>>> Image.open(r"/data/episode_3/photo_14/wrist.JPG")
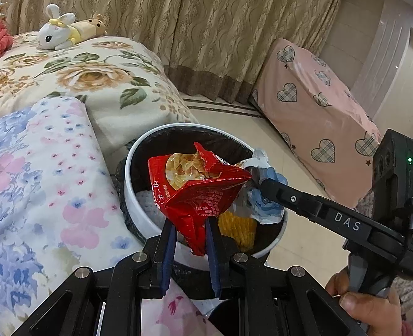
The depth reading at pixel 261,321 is 4.4 cm.
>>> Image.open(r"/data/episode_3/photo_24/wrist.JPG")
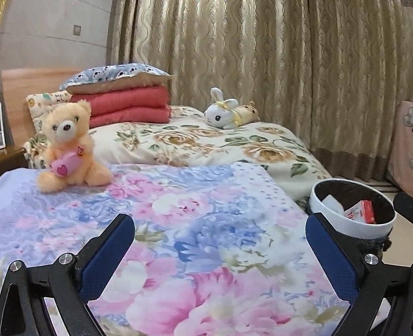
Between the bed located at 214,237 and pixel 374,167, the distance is 197.8 cm.
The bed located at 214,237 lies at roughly 32.1 cm from the camera.
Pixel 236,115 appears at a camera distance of 106.2 cm.
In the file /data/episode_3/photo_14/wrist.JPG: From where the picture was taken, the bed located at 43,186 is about 15.9 cm away.
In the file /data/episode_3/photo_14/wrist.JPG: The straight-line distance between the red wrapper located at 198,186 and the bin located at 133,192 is 7.6 cm.
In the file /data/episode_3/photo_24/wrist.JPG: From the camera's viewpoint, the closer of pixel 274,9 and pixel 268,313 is pixel 268,313.
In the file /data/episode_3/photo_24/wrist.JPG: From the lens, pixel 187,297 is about 21.3 cm away.
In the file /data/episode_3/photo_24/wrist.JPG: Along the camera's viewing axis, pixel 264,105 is 166.3 cm out.
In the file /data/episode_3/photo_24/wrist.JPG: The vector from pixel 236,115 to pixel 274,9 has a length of 118.1 cm.
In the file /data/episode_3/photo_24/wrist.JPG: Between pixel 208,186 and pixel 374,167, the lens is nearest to pixel 208,186.
